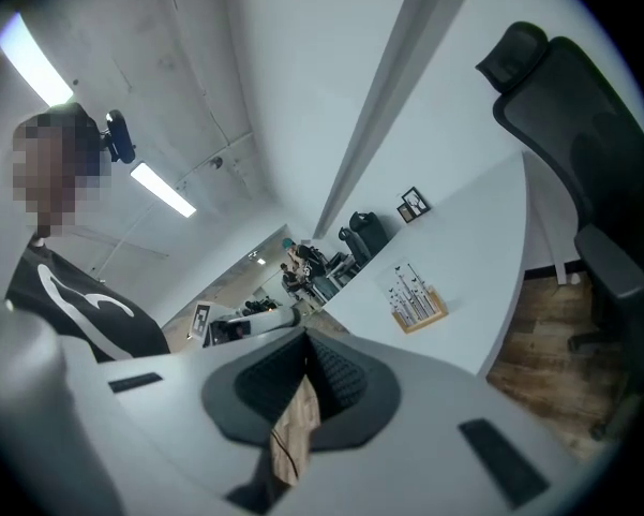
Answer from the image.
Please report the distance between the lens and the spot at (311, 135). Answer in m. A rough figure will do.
1.2 m

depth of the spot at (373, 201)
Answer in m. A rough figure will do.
1.4 m

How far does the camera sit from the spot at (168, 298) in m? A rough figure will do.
2.7 m

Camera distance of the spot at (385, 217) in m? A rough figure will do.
1.5 m

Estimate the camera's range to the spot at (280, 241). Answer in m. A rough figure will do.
4.6 m

